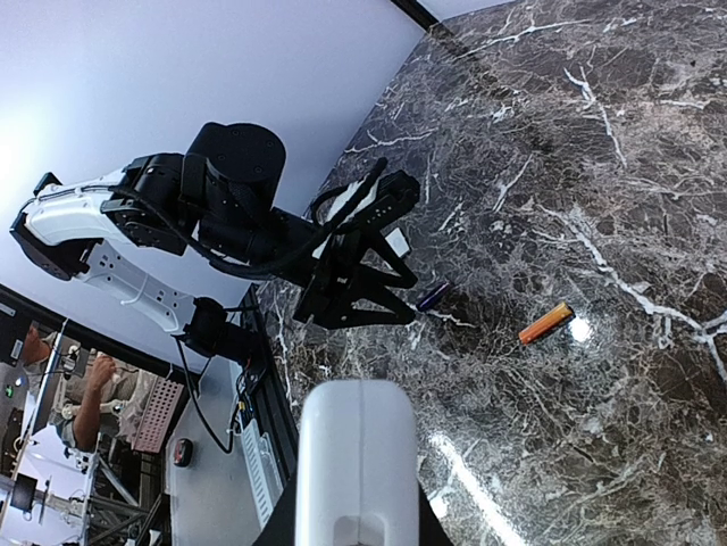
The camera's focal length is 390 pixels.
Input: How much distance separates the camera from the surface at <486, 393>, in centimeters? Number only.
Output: 27.9
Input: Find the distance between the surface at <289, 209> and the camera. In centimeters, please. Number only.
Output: 80.1
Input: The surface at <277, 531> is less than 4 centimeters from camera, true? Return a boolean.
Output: false
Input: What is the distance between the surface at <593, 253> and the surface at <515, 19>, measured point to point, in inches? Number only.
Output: 16.7
